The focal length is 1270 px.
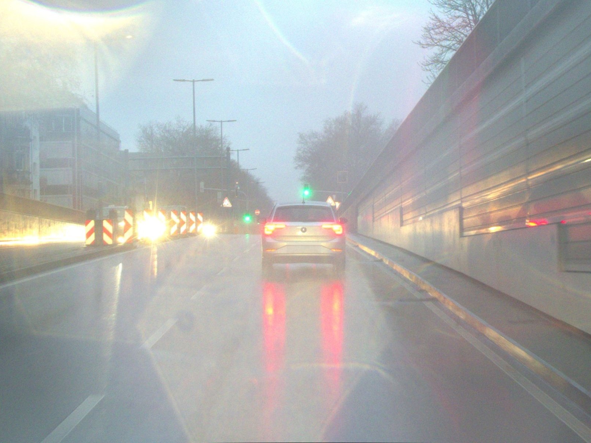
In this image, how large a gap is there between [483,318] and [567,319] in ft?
4.91

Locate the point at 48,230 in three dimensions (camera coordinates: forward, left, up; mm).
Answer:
(38242, 7431, -277)

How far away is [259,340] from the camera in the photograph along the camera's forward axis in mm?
24270

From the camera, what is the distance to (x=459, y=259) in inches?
888

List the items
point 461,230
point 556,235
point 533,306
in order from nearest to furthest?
point 556,235
point 533,306
point 461,230

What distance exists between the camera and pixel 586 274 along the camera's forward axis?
12701 mm

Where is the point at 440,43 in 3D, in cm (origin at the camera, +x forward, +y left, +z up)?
(6908, -793, 970)

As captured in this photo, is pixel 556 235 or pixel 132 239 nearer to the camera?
pixel 556 235

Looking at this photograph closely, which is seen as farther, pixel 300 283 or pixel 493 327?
pixel 300 283

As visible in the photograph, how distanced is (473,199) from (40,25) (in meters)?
53.9

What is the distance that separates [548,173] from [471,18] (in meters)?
56.0

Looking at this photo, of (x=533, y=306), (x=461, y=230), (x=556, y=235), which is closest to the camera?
(x=556, y=235)

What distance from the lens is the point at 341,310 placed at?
80.3 feet

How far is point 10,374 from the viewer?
10.5 metres

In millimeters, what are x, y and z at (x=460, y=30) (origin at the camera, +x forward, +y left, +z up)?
(69793, -9125, 10475)

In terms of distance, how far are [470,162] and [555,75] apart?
7347mm

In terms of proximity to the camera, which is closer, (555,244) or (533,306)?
(555,244)

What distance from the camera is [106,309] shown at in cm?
3863

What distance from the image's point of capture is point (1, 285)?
20576mm

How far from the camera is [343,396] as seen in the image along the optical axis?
24363 mm

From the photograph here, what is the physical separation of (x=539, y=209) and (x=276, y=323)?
10370 mm

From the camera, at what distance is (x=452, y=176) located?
78.1 feet

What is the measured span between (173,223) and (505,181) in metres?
32.2
